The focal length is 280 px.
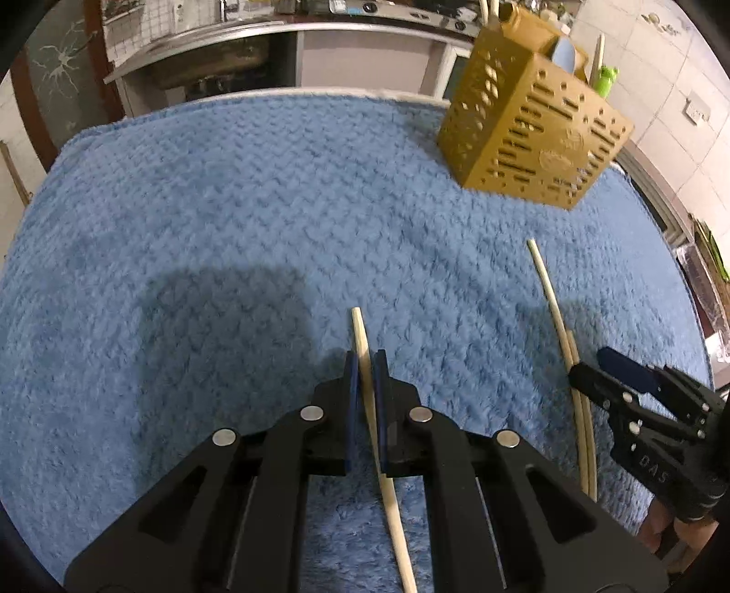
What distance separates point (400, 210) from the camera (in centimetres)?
18.5

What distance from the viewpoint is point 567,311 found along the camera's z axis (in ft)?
0.56

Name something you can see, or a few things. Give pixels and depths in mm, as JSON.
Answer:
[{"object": "fluffy blue towel", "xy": [205, 219], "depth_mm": 158}]

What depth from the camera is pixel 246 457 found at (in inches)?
2.51

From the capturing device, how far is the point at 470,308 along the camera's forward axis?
15.8 centimetres

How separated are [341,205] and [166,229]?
0.394ft

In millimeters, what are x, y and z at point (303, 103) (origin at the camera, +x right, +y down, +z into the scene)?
(-63, -194, 240)

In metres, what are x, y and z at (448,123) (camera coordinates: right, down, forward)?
(0.076, -0.152, 0.215)

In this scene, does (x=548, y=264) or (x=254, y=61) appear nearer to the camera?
(x=548, y=264)

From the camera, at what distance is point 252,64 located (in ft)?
2.17

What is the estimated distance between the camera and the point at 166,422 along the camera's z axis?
10.1 centimetres

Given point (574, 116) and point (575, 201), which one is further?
point (575, 201)

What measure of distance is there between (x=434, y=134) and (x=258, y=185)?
0.18 m

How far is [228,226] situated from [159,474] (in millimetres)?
148

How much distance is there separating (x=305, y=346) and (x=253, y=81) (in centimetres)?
115.3

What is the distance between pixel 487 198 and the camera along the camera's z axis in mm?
212

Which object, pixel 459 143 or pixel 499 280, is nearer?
pixel 499 280

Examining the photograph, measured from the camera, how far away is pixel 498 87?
0.14 m
